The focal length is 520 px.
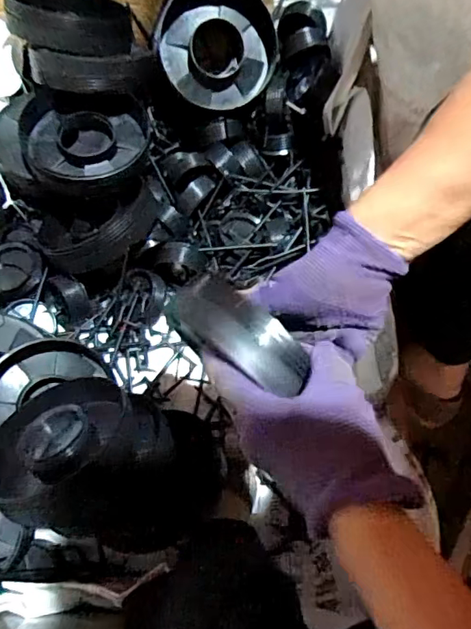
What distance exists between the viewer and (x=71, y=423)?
516 mm

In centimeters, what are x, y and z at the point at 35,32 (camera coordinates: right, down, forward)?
(-23.1, -32.5, 60.7)

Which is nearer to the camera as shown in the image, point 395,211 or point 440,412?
point 395,211

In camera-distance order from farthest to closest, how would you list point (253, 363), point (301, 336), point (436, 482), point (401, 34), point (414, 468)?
point (436, 482) > point (401, 34) > point (414, 468) > point (301, 336) > point (253, 363)

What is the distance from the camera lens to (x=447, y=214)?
347 mm

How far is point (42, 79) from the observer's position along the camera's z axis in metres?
0.629

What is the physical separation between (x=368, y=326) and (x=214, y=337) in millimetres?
123

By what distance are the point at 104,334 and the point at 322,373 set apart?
1.373 feet

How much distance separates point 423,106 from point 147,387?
43.8 cm

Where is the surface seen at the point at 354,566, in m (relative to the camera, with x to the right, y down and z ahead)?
(0.062, 0.131, 0.268)

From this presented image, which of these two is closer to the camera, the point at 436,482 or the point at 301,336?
the point at 301,336

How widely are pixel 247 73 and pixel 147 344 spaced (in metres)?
0.387

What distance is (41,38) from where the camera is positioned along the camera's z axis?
2.004 feet

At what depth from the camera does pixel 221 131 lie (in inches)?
28.22

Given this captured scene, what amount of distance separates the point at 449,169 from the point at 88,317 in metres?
0.470

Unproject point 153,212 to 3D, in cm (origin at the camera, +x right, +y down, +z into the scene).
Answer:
(-10.5, -13.0, 66.9)

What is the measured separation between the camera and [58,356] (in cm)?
60.5

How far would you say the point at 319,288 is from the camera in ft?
1.213

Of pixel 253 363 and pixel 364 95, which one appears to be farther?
pixel 364 95

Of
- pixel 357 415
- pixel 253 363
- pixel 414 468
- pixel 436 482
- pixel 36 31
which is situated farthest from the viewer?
pixel 436 482

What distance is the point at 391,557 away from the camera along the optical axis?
0.244 meters

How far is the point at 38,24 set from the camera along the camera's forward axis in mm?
601

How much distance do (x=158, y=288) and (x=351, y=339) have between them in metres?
0.315
